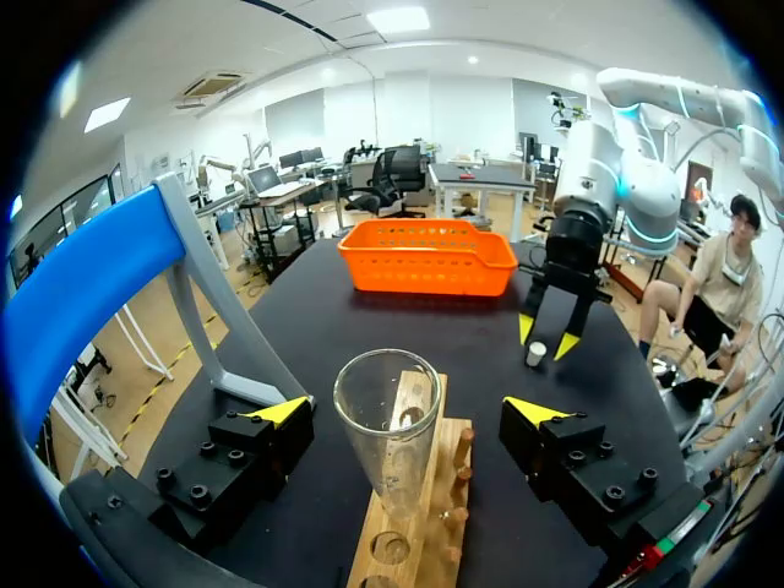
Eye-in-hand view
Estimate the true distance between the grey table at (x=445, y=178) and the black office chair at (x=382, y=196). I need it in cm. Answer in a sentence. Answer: The 3D distance between the grey table at (x=445, y=178) and the black office chair at (x=382, y=196) comes to 73.5 cm.
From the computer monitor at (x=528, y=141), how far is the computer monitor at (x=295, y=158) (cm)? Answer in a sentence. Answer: The computer monitor at (x=528, y=141) and the computer monitor at (x=295, y=158) sit about 474.7 cm from each other.
